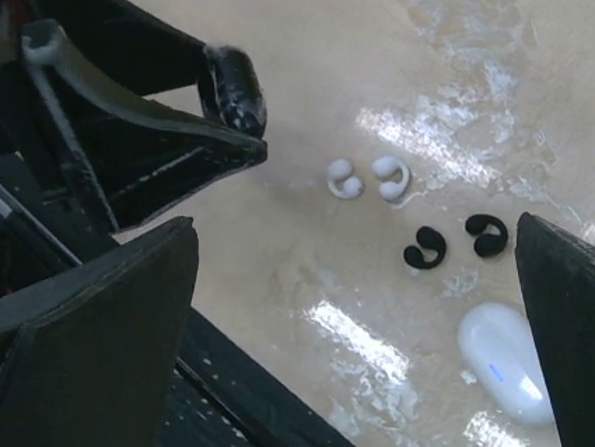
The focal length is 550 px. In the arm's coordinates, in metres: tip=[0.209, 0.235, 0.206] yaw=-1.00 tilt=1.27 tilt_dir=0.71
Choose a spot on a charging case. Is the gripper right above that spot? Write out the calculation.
Charging case: pixel (507, 363)
Where the gripper would land: (490, 301)
Offset right in the image ≈ 0.008 m
Offset up in the image ≈ -0.032 m
Image right, in the arm's axes = (cos(yaw), sin(yaw)) = (cos(-1.00), sin(-1.00)) = (0.540, -0.841)
Image up, in the arm's axes = (-sin(yaw), cos(yaw)) = (0.841, 0.540)
Move = offset right × image right + offset up × image up = 0.008 × (0.540, -0.841) + (-0.032) × (0.841, 0.540) = (-0.023, -0.024) m
New position = tip + move = (0.209, 0.235) + (-0.023, -0.024) = (0.186, 0.211) m
Length of the move = √((-0.023)² + (-0.024)²) = 0.033 m
Lined up (within 0.02 m)? 0.033 ≥ 0.02, so no
